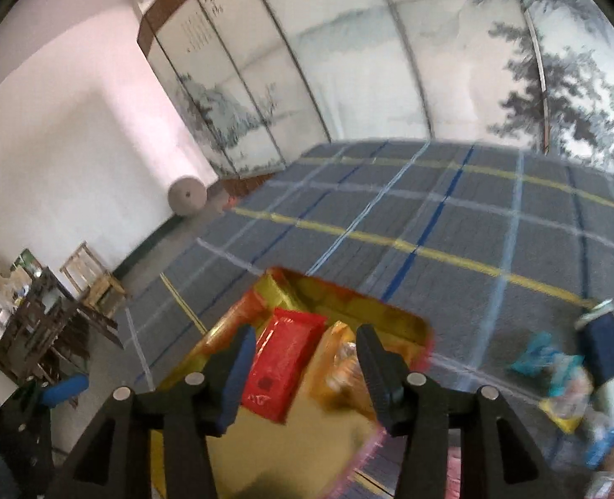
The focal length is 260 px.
Can you tell how far the surface at (x=195, y=160) is from the camera (feet)? No need to be exact. -> 9
Tell me the distance between the camera and the surface at (x=255, y=135). (Unit: feet) No need to be exact. -> 5
What is the direct line distance between the surface at (x=312, y=348) and the surface at (x=182, y=86) (feet)? No need to be exact. -> 7
The surface at (x=284, y=136) is further than the surface at (x=312, y=348) by how much (feet)? No need to be exact. -> 4
Is the surface at (x=214, y=55) nearer the camera than the surface at (x=182, y=86) is? Write 1 for yes and 0 for no. -> 1
How far does the surface at (x=258, y=170) lie from the point of view of this shot (feet)? No need to be exact. -> 6
